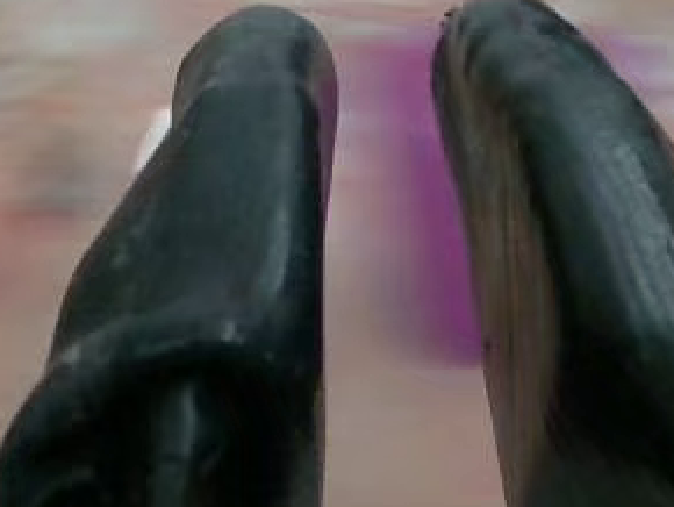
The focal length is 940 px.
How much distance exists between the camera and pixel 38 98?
451mm

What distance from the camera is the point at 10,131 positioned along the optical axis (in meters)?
0.428

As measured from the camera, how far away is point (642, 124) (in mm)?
72

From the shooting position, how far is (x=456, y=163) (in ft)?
0.306

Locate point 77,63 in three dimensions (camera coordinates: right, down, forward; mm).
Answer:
(-132, -97, 479)

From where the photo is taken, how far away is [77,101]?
0.443 meters

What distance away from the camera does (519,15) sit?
8.6 centimetres

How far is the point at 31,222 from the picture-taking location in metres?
0.364

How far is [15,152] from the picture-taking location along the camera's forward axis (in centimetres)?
41.1

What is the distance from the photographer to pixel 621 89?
75 mm
